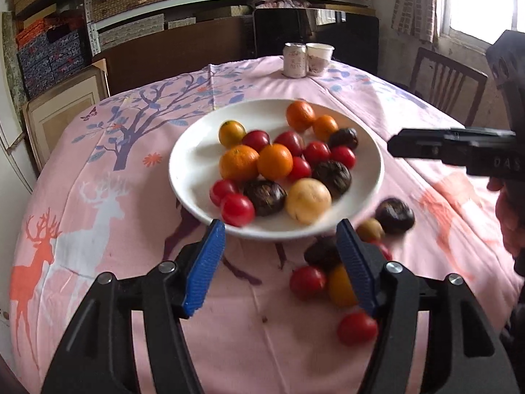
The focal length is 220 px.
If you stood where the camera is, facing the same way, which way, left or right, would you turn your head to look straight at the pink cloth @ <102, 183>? left
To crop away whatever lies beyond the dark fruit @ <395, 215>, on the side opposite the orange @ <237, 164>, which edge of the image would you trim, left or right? right
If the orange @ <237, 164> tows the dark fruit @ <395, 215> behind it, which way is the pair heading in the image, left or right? left
